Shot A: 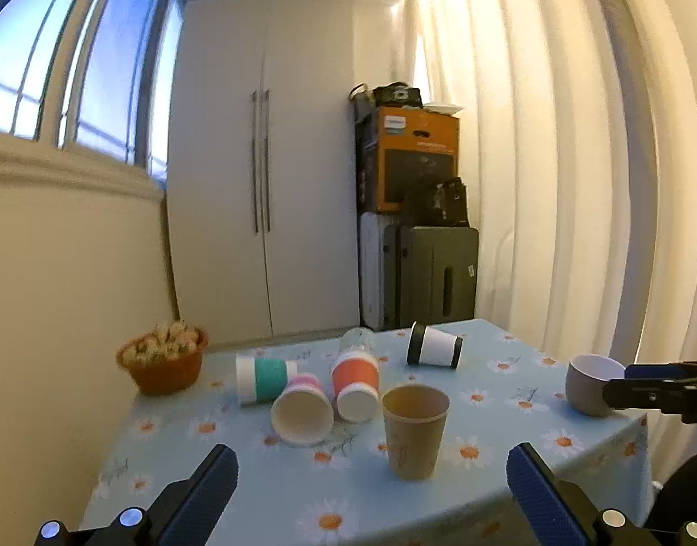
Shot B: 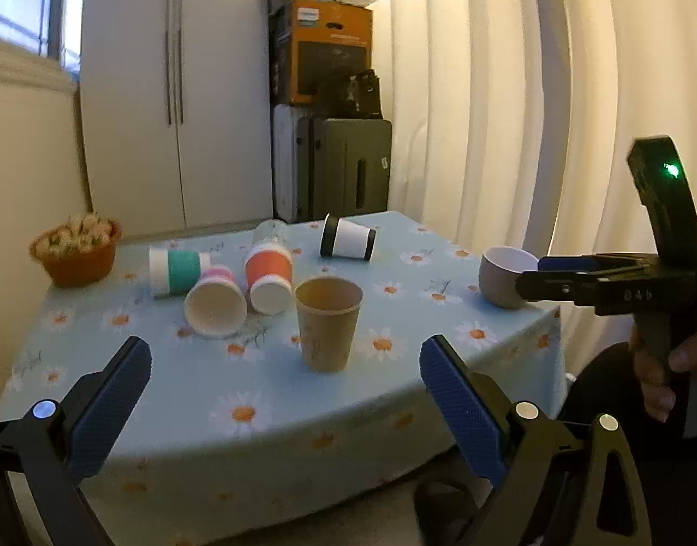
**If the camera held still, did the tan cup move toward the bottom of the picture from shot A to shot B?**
no

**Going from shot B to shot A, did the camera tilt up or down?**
up

